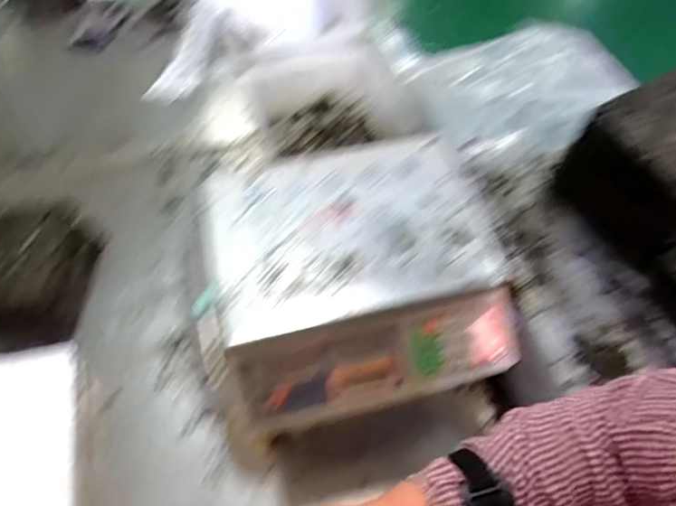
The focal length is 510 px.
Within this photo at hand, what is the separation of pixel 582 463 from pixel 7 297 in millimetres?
773

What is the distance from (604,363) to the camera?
622 mm

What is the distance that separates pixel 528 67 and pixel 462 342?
0.66 metres

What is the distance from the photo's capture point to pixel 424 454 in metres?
0.74

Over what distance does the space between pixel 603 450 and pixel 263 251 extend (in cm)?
39.4

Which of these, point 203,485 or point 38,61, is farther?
point 38,61

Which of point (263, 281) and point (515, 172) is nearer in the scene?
point (263, 281)

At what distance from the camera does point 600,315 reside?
2.133 ft

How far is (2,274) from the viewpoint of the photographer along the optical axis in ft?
2.52

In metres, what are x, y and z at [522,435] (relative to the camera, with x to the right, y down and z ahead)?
(0.140, 0.138, 0.381)

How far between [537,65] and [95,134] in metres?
0.93

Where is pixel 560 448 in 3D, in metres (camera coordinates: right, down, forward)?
(0.163, 0.143, 0.367)

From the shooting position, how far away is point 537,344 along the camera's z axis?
0.64 m

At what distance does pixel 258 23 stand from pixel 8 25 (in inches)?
26.32

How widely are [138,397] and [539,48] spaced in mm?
913

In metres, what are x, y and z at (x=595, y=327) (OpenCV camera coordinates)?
(0.332, 0.096, 0.642)

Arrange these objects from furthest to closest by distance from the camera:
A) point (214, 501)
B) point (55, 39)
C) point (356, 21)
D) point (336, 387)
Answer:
point (55, 39) > point (356, 21) > point (214, 501) > point (336, 387)

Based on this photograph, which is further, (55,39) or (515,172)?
(55,39)

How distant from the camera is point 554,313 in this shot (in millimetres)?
649

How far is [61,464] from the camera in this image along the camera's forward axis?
68.2 cm

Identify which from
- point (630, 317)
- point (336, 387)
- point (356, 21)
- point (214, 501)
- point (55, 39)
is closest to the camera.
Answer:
point (336, 387)

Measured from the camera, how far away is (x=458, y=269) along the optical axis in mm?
583

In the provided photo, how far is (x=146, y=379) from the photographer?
78.4 cm
